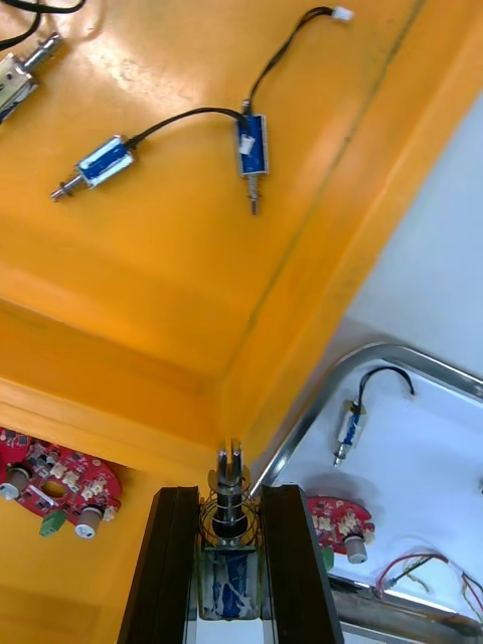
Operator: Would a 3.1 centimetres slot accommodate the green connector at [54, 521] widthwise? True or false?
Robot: true
